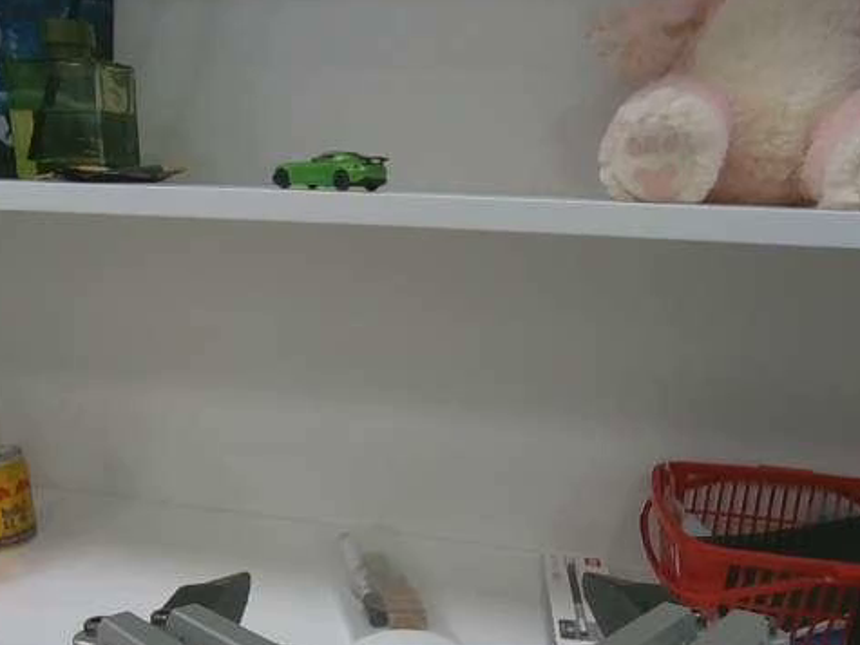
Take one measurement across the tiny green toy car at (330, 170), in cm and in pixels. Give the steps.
Actual size ≈ 7.8 cm
Edge pixels: (274, 169), (386, 171)
Apparent size = √((386 - 274)² + (171 - 169)²) = 112 px
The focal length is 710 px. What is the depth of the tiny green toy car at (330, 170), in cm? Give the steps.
Depth = focal length × actual size / apparent size = 710 × 7.8 / 112 = 49.4 cm
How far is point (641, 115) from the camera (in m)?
0.402
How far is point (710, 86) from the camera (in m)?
0.442
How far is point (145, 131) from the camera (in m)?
0.677
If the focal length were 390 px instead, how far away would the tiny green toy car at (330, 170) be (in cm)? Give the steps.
Depth = focal length × actual size / apparent size = 390 × 7.8 / 112 = 27.2 cm
